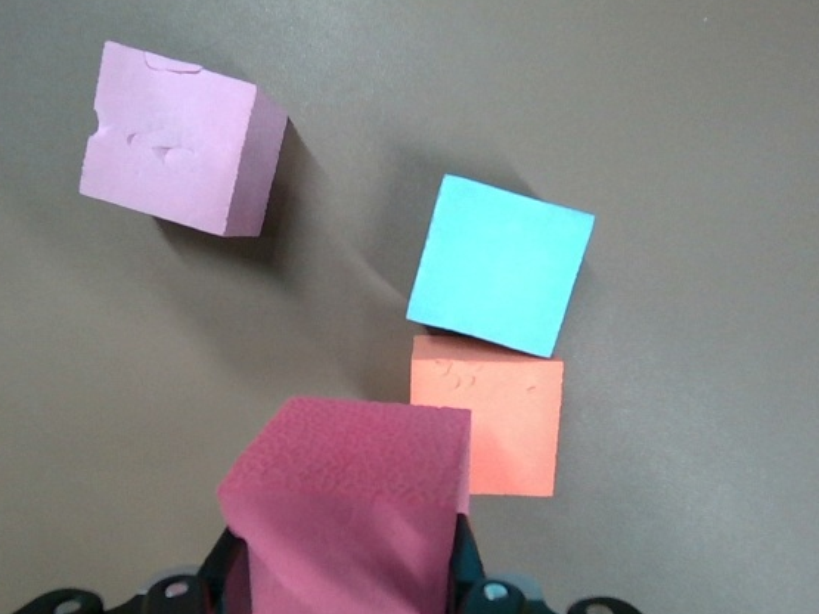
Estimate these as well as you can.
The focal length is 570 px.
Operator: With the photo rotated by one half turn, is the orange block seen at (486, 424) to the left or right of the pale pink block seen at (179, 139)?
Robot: left
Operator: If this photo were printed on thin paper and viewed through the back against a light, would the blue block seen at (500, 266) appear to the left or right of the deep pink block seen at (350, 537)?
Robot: left
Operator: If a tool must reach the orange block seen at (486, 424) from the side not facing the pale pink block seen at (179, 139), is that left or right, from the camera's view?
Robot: right
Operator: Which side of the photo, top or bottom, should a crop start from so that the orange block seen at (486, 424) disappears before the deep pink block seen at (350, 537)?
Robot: top
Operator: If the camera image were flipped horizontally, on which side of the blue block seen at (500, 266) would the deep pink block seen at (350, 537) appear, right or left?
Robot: right
